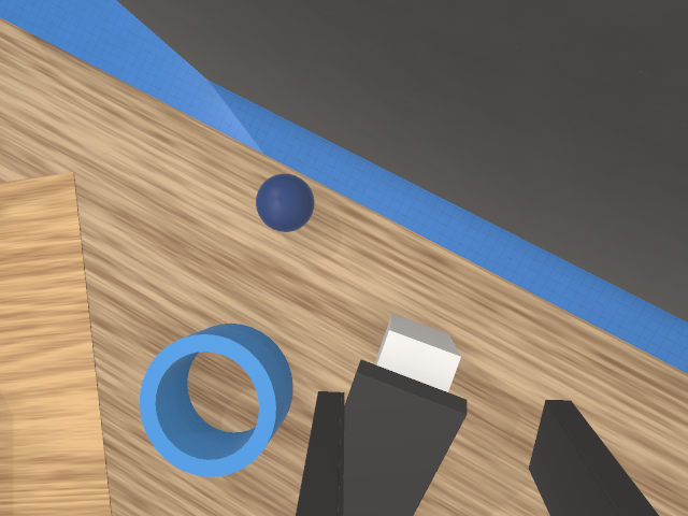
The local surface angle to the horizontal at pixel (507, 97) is 90 deg.
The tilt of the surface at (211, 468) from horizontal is 0 deg.
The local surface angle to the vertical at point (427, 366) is 90 deg.
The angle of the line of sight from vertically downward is 8 deg.
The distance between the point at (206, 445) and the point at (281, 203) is 18.8 cm.
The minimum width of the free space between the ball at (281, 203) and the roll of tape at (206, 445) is 8.0 cm.
